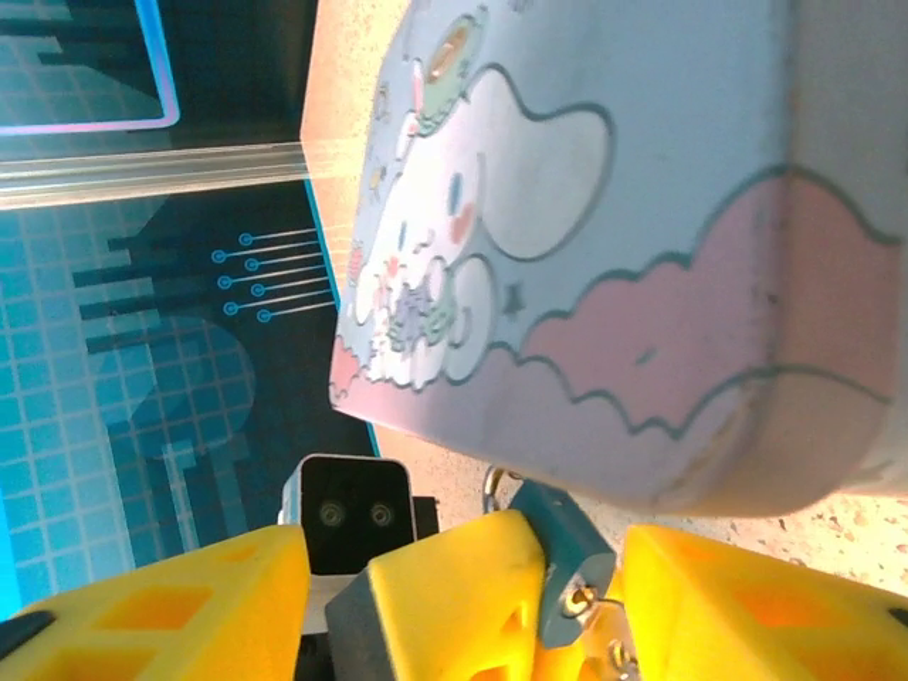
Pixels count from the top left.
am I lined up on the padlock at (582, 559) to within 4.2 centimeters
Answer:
yes
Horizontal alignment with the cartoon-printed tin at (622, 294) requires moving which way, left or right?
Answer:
right
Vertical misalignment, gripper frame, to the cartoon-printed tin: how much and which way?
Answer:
5.2 centimeters up
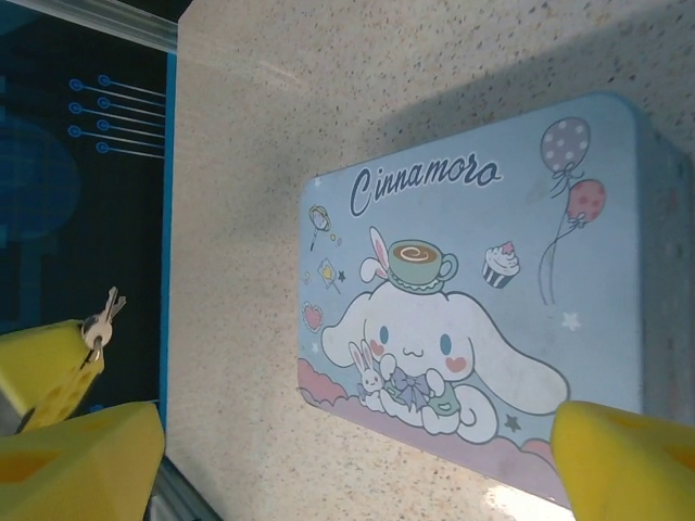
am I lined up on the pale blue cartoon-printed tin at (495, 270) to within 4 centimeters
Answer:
no
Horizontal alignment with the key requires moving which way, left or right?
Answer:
left
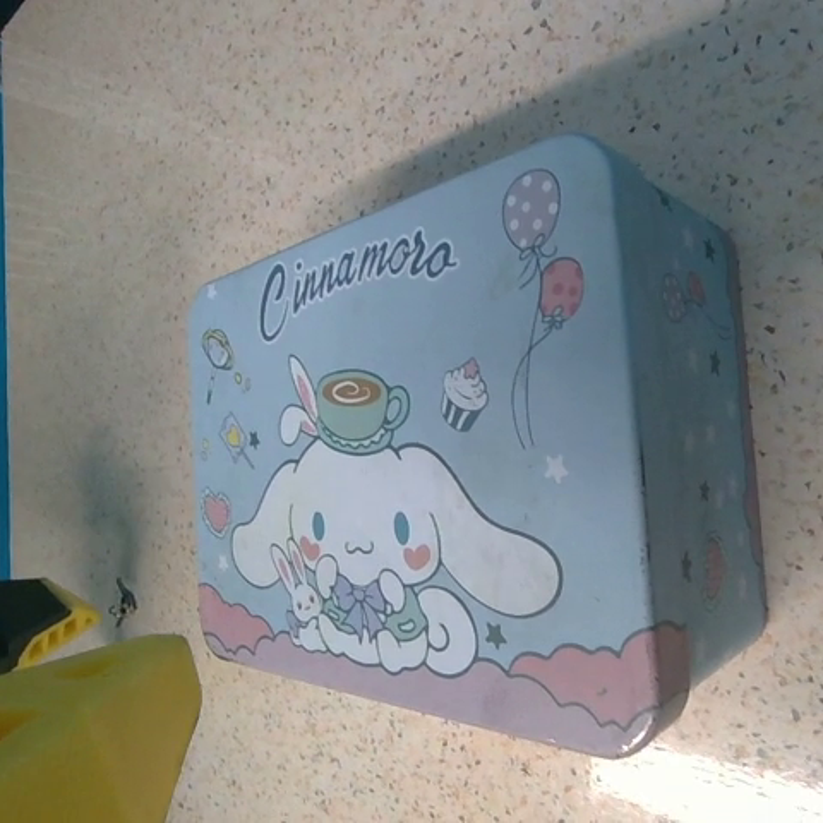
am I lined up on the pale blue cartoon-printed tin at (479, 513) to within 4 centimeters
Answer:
yes
